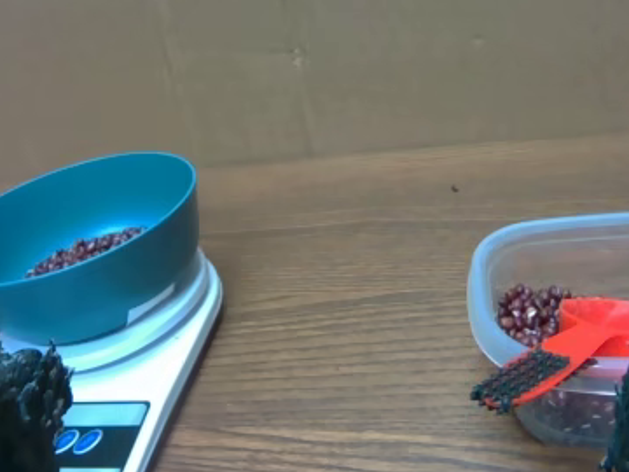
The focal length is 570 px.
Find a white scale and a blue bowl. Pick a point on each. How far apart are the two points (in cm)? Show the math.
White scale: at (133, 366), depth ≈ 34.5 cm
Blue bowl: at (114, 193), depth ≈ 45.3 cm
Gap in the image plane ≈ 11.6 cm
Depth gap = 45.3 - 34.5 = 10.8 cm
Total distance = √(gap in the image plane² + depth gap²) = √(11.6² + 10.8²) = 15.8 cm
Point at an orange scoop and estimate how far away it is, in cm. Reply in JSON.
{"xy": [607, 326], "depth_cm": 26.5}
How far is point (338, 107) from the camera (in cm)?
62.8
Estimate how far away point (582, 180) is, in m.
0.51
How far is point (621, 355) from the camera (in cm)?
24.6
